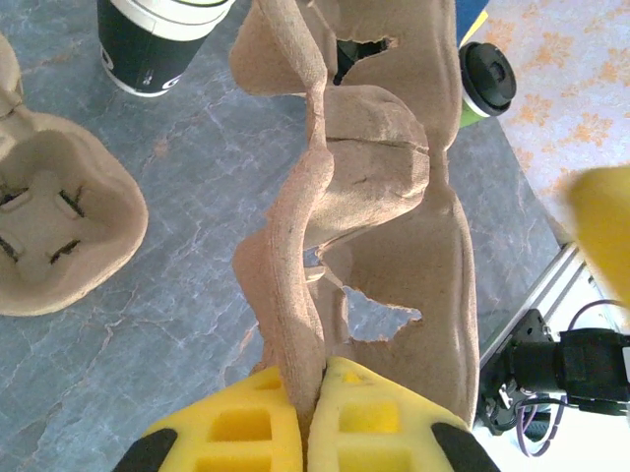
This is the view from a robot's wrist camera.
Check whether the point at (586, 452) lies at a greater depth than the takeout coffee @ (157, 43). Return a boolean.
true
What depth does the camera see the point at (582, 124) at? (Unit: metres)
0.620 metres
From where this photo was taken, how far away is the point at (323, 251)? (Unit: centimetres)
14.6 centimetres
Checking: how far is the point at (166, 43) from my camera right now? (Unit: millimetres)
261 millimetres
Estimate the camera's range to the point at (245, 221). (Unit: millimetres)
358 millimetres
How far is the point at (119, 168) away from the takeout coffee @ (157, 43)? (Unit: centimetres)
9.1 centimetres
